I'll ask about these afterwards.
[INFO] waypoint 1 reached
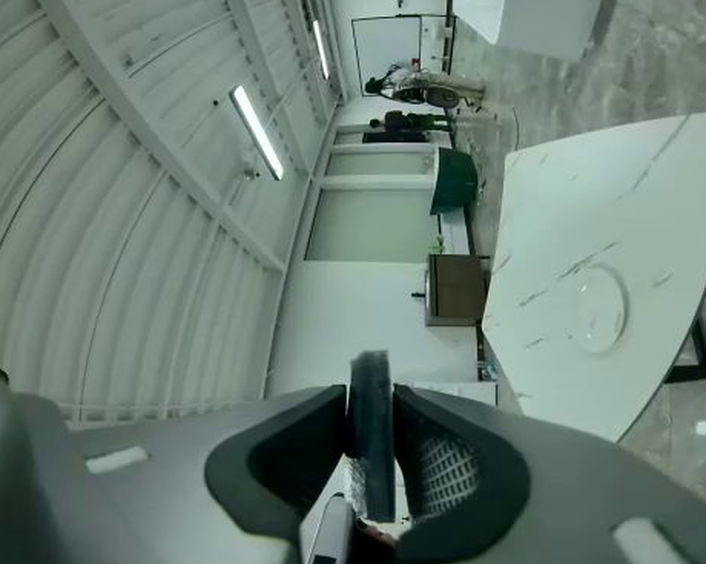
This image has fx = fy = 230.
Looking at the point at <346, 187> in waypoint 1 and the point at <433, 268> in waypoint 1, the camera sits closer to the point at <433, 268> in waypoint 1.
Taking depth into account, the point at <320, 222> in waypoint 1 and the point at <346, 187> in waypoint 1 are 3 feet apart.
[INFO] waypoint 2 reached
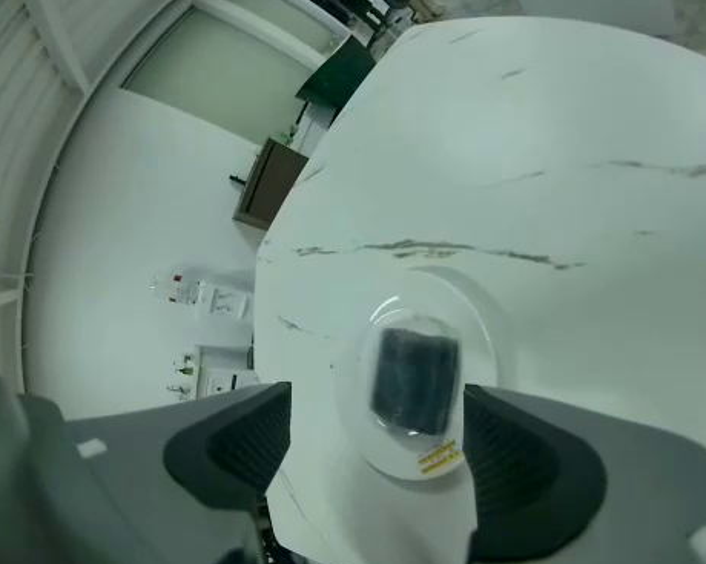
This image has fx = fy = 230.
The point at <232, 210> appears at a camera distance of 8 feet.
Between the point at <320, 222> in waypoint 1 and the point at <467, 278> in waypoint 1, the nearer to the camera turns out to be the point at <467, 278> in waypoint 1.
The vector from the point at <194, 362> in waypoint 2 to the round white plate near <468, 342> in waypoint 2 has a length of 9 feet.
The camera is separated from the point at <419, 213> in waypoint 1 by 13 feet.
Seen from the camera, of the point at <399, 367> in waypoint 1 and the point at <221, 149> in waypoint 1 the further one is the point at <399, 367> in waypoint 1.
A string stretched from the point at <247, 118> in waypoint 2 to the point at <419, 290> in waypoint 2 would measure 11 feet.
